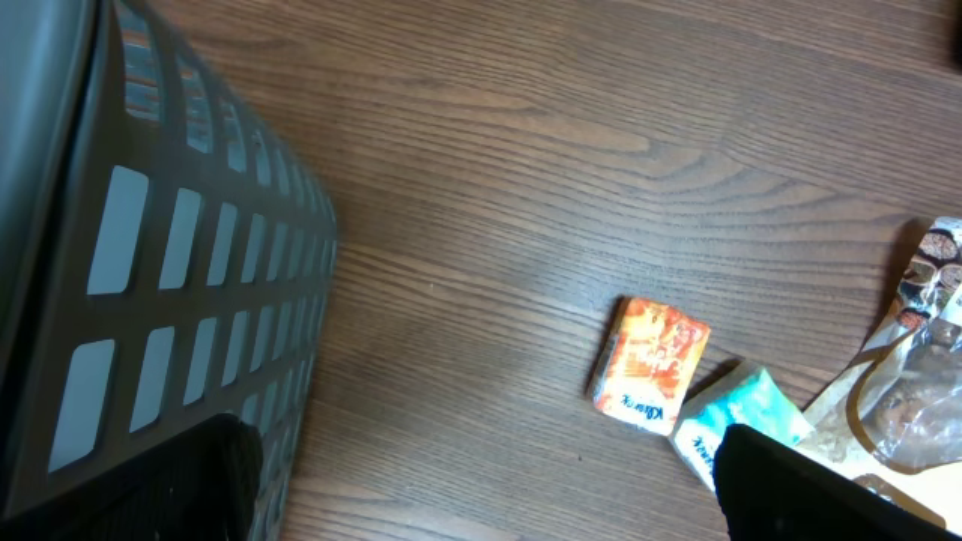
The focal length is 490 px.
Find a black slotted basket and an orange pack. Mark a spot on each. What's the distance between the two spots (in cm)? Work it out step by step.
Black slotted basket: at (169, 226), depth ≈ 11.8 cm
Orange pack: at (659, 338), depth ≈ 30.5 cm
Gap across the image ≈ 19.4 cm
Depth gap = 30.5 - 11.8 = 18.7 cm
Straight-line distance = √(gap across the image² + depth gap²) = √(19.4² + 18.7²) = 26.9 cm
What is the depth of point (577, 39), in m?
0.335
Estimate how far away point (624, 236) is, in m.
0.333
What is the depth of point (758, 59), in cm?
33.2
